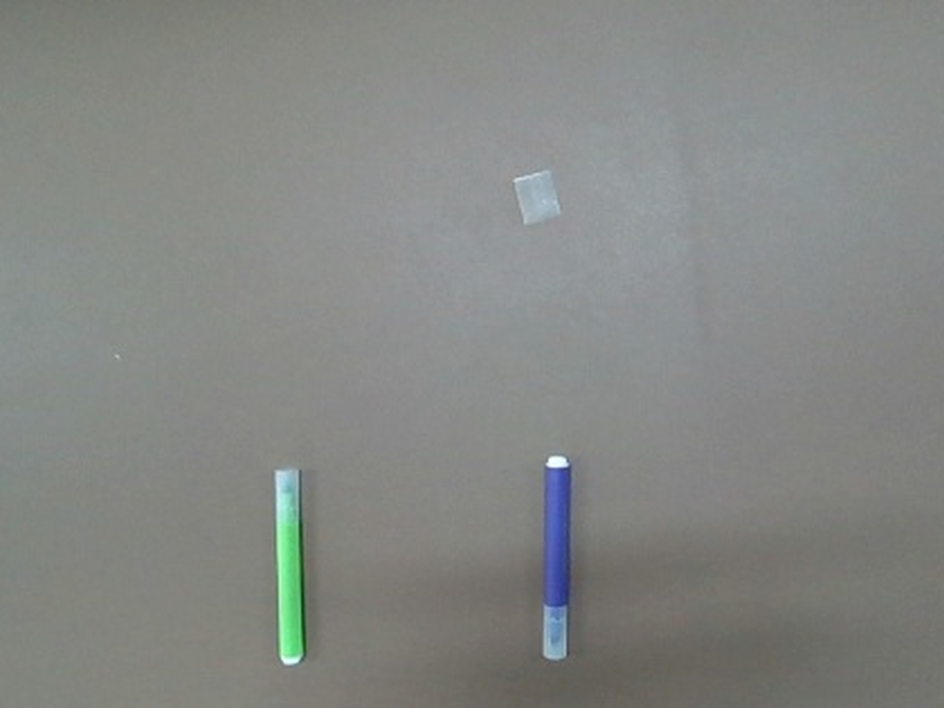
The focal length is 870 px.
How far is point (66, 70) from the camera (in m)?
0.56
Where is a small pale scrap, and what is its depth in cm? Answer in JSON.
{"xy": [536, 192], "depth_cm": 54.2}
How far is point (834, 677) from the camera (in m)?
0.56
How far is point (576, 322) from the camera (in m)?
0.55
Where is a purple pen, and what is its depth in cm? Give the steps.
Position in the image: (556, 473)
Opposite edges: (555, 659), (558, 457)
Size in the image = √((558 − 555)² + (659 − 457)²) = 202 px
Actual size ≈ 13.4 cm
Distance = focal length × actual size ÷ size in the image = 870 × 13.4 ÷ 202 = 57.7 cm
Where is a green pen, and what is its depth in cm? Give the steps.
Position in the image: (286, 482)
Opposite edges: (287, 470), (292, 663)
Size in the image = √((292 − 287)² + (663 − 470)²) = 193 px
Actual size ≈ 13.0 cm
Distance = focal length × actual size ÷ size in the image = 870 × 13.0 ÷ 193 = 58.6 cm
